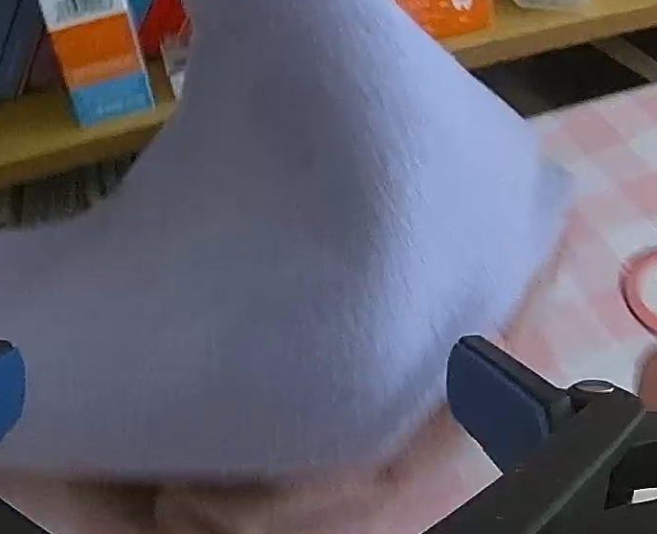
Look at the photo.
Between the point at (67, 77) and the cloth at (237, 204), the greater distance from the camera belongs to the point at (67, 77).
The depth of the point at (647, 475) is 9.0 centimetres.
Ranking the point at (9, 105) and the point at (304, 397) by depth, the farther comes out as the point at (9, 105).
In this image, the depth of the point at (483, 406) is roughly 13.0 centimetres.
The distance of the point at (67, 77) from the cloth at (237, 204) is about 17.8 centimetres.
The camera sees the point at (612, 465) at a depth of 8.4 centimetres.
